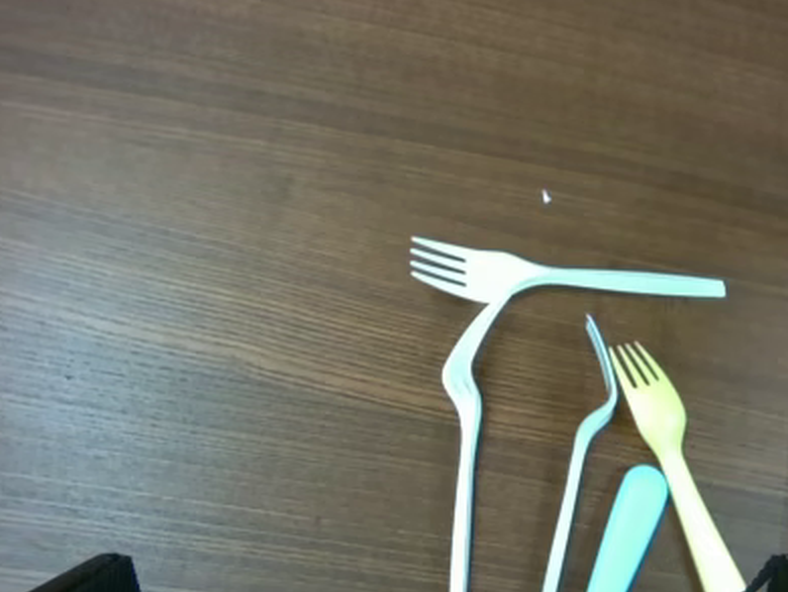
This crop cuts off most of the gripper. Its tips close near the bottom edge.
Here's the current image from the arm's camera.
How far away along the pointing direction is the yellow utensil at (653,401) from the gripper fingertips in centimeters?
20.3 cm
Would the gripper still be short of the white fork at (483,275) after advancing 45 cm in the direction it points? Return a boolean.
false
For this frame, decide whether the end effector is aligned with the white fork at (483,275) to within 2 cm. Return a boolean.
false
Distance from the end of the fingers to the spoon at (645,494), please. I need it in centimeters.
23.0 cm
Side offset from my fingertips to the yellow utensil in centimeters?
right by 9.5 cm
